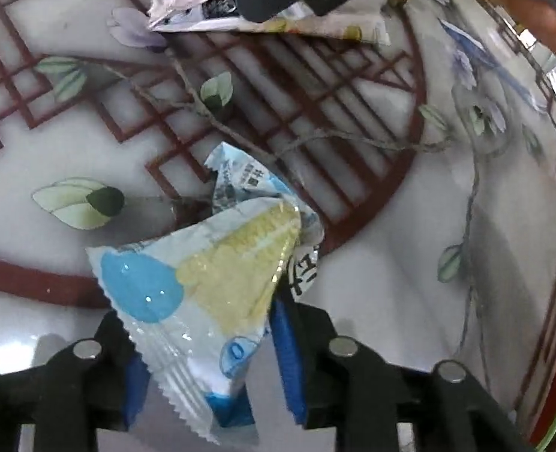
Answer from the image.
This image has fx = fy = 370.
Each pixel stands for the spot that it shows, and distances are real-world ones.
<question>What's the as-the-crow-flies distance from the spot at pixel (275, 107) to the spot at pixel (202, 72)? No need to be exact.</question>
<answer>39 mm</answer>
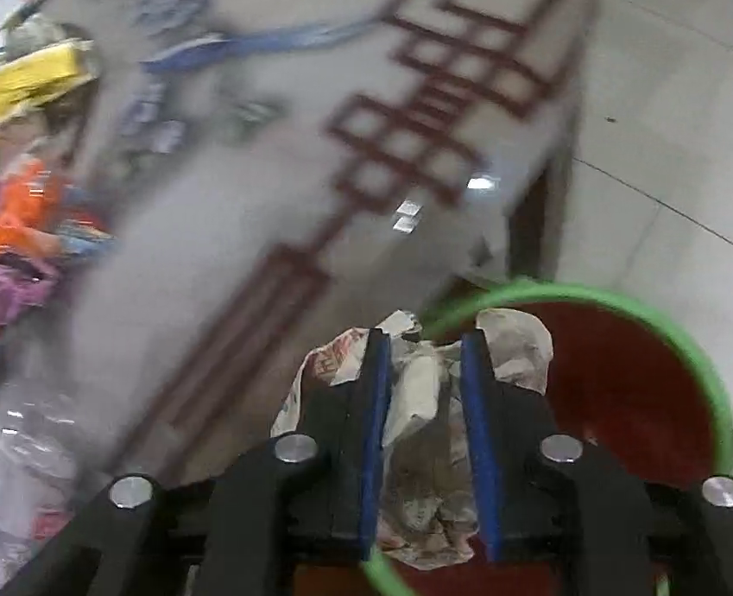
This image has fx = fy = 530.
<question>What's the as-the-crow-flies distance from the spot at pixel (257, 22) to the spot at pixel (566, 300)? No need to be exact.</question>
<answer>323 mm</answer>
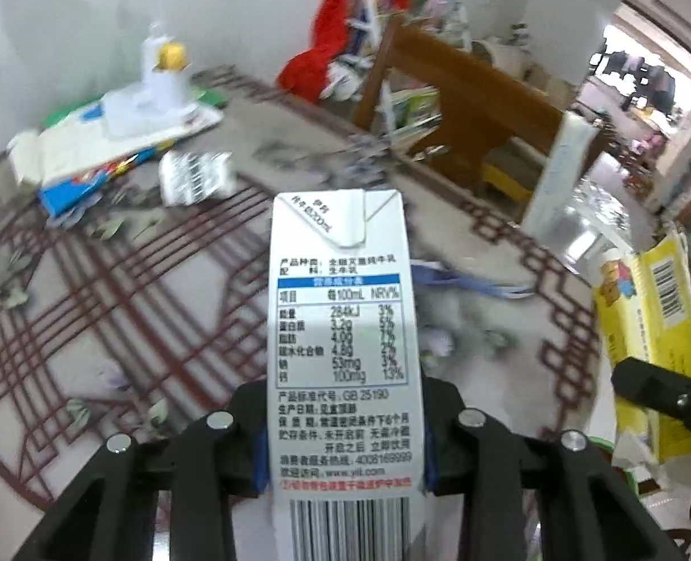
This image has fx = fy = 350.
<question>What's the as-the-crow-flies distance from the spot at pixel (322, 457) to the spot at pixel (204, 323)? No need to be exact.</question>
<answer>241 mm</answer>
